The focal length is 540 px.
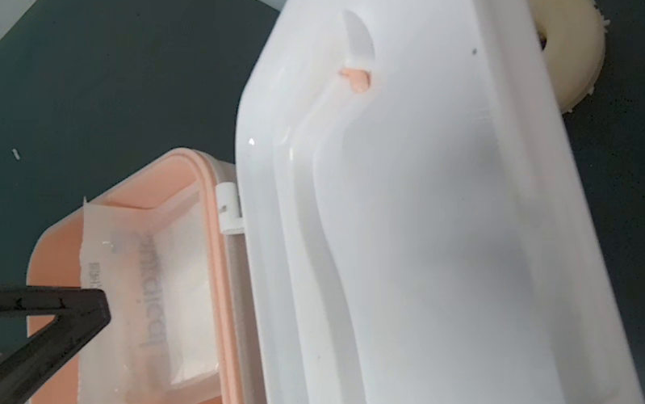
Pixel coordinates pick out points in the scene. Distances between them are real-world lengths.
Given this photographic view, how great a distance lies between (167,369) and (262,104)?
13.4 cm

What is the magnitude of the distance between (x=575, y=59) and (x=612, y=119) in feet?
0.12

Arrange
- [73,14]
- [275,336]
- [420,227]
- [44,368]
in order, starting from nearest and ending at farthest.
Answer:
[420,227]
[275,336]
[44,368]
[73,14]

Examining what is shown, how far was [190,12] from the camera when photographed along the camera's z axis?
509 millimetres

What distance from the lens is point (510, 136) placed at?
3.53 inches

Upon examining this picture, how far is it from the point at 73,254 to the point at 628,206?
308 mm

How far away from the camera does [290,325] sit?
22.2 cm

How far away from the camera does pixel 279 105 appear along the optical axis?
23.1 cm

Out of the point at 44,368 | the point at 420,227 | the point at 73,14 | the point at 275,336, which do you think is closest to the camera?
the point at 420,227

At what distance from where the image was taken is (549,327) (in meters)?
0.08

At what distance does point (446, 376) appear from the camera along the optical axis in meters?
0.16

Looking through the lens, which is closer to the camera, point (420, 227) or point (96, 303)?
point (420, 227)

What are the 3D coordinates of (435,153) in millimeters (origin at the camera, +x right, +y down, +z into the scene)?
(34, -13, 157)

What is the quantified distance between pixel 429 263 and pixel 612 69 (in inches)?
6.73

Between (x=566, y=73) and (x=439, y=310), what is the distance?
0.15 m

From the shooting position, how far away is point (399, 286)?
18.0 cm

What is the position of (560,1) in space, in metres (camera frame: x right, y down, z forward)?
(0.118, -0.092, 0.253)

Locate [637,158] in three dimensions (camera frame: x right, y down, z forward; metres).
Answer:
(0.156, -0.020, 0.247)

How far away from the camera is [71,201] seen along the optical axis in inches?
23.41

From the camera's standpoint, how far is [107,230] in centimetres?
30.5

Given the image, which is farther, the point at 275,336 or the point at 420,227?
the point at 275,336

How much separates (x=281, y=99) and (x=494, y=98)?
14.7 centimetres
